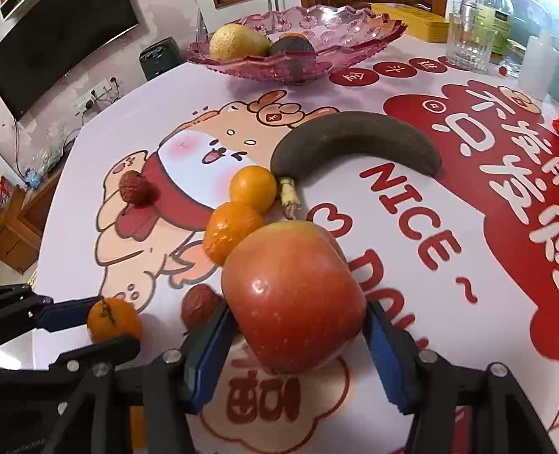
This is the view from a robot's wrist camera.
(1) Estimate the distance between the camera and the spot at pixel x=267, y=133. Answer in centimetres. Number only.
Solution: 23.6
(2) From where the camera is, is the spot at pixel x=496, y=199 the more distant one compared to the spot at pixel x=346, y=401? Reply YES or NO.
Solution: YES
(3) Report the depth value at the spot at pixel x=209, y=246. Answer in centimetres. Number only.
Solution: 14.8
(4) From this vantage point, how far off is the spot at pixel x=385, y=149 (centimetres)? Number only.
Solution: 18.3
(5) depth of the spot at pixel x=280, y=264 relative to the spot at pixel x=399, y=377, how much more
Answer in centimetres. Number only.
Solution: 2.9
